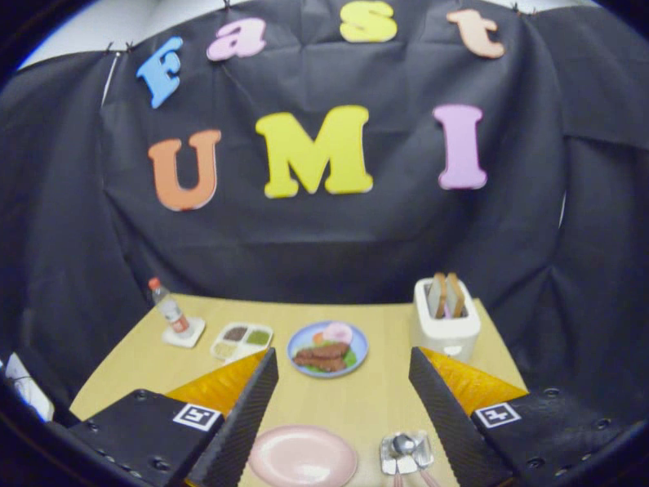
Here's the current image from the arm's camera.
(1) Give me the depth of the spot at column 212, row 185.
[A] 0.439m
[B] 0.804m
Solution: [B] 0.804m
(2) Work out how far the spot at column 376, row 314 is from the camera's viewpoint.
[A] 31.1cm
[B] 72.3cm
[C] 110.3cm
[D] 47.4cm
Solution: [B] 72.3cm
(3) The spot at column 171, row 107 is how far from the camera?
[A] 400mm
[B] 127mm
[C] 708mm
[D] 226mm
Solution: [C] 708mm
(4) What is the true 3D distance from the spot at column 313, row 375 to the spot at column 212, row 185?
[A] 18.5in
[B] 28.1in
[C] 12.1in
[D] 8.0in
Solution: [B] 28.1in
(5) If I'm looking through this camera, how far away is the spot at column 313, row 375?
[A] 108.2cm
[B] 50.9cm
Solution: [B] 50.9cm
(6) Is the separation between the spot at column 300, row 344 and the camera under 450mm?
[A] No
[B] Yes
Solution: [A] No
